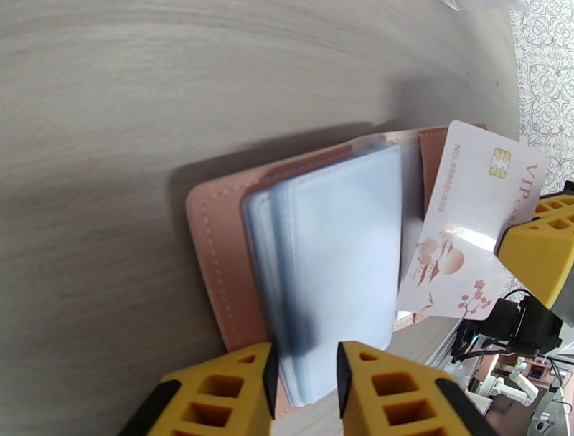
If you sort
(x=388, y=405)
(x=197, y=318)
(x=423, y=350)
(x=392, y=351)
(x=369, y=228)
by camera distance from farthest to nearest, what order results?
(x=423, y=350) > (x=392, y=351) > (x=369, y=228) > (x=197, y=318) > (x=388, y=405)

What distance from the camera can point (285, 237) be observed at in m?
0.08

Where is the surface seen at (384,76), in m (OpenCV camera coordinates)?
(0.038, -0.058, 0.116)

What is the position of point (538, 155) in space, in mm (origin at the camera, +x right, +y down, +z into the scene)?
(100, -23, 90)

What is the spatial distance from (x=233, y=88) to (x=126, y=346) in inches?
2.87

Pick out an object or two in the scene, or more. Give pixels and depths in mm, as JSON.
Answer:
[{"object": "white credit card", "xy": [466, 230], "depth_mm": 108}, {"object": "card holder", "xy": [215, 251], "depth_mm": 71}]

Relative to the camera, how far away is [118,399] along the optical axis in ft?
0.20

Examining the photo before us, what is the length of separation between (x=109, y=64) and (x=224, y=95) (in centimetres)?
3.1

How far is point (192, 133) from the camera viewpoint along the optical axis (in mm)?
67

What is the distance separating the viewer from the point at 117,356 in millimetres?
61

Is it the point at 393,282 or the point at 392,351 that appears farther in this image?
the point at 392,351

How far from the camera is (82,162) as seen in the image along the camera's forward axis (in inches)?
1.99

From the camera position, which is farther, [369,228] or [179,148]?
[369,228]

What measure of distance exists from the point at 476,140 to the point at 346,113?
52mm

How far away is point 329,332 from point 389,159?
62 millimetres

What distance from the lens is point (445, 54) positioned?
16.1 cm

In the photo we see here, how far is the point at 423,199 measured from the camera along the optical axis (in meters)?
0.13

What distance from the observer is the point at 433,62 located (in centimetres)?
14.7
